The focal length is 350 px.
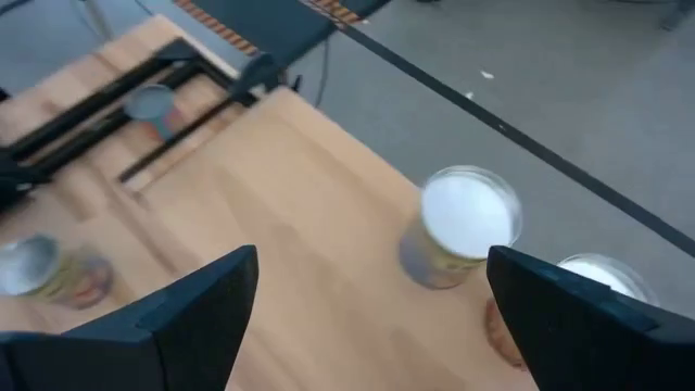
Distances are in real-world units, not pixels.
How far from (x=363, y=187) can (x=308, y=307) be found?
0.418ft

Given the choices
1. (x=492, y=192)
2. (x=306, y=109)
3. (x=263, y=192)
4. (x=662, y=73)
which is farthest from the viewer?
(x=662, y=73)

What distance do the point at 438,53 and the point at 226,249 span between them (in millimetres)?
1820

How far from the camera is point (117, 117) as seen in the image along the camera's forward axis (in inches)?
21.89

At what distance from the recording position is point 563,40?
191.0cm

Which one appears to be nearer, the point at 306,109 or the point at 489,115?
the point at 306,109

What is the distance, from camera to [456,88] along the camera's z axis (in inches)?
68.43

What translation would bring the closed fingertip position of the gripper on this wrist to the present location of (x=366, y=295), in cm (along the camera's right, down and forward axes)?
(0.7, 6.6, 19.7)

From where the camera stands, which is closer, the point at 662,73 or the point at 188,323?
the point at 188,323

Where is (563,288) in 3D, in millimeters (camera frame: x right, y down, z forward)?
(47, 19, 75)

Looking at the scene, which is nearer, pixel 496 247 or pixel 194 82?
pixel 496 247

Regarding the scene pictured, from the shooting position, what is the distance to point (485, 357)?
0.286 metres

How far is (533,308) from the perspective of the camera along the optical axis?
8.5 centimetres

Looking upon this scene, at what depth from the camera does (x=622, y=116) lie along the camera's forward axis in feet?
5.513

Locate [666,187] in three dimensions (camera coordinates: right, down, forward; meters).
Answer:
(1.366, -0.048, 1.494)

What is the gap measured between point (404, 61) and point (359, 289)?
1720 mm

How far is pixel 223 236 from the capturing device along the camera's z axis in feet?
1.076

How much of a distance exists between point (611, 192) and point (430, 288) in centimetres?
156.3

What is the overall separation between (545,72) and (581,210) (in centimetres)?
79.6

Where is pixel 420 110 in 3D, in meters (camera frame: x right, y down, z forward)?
(0.352, -0.417, 1.667)

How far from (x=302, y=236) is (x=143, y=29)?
590mm

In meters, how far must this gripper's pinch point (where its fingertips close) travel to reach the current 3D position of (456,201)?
0.149

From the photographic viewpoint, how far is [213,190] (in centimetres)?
34.9

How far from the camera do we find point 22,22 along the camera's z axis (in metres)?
1.646

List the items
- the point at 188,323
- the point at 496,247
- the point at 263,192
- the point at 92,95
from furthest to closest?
the point at 92,95, the point at 263,192, the point at 496,247, the point at 188,323

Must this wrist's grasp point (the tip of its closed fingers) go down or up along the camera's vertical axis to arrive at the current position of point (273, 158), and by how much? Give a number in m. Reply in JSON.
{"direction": "up", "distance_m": 0.061}

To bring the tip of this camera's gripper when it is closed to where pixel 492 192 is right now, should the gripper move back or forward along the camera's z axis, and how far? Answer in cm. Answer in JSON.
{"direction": "forward", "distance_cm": 13.8}
